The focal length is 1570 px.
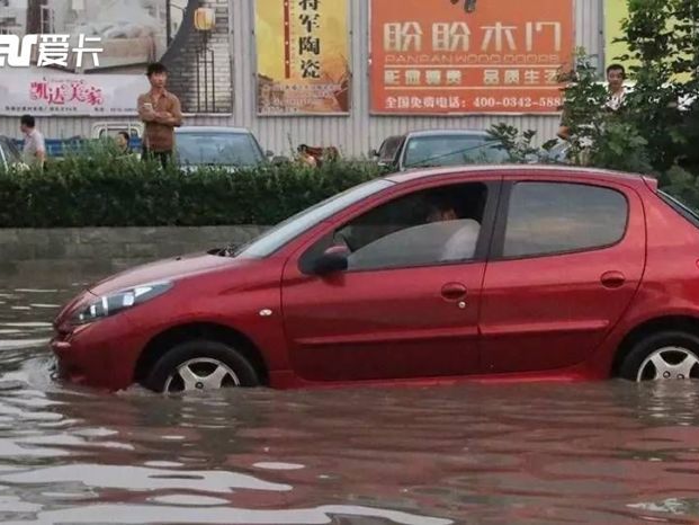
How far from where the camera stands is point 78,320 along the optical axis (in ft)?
26.6

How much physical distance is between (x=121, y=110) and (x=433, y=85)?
5.46 m

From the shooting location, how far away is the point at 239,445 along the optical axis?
667 centimetres

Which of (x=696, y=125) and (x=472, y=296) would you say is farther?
(x=696, y=125)

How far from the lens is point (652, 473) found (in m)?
6.13

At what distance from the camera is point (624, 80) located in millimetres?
13853

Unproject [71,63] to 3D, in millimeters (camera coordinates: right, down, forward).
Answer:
(-4774, -3413, 27041)

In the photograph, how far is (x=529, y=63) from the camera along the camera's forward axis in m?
27.5

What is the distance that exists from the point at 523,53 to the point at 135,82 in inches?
267

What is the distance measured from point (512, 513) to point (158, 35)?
73.6 feet

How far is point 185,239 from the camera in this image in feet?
52.4

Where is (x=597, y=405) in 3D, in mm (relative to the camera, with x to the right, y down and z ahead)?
(1222, 703, 7712)

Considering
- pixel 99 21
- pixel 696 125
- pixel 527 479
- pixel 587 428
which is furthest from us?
pixel 99 21

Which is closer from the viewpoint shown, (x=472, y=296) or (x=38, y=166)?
(x=472, y=296)

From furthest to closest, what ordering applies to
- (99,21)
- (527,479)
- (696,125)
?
(99,21), (696,125), (527,479)

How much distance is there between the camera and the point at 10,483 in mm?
5969

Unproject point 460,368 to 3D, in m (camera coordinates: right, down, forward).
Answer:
(0.58, 0.55, 8.09)

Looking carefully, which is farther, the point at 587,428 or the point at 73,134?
the point at 73,134

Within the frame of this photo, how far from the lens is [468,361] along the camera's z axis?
8082 mm

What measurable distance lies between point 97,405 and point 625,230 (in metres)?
2.89

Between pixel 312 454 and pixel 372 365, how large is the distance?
1.59m

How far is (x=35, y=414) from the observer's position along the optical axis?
24.8ft

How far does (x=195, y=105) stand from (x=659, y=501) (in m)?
22.2
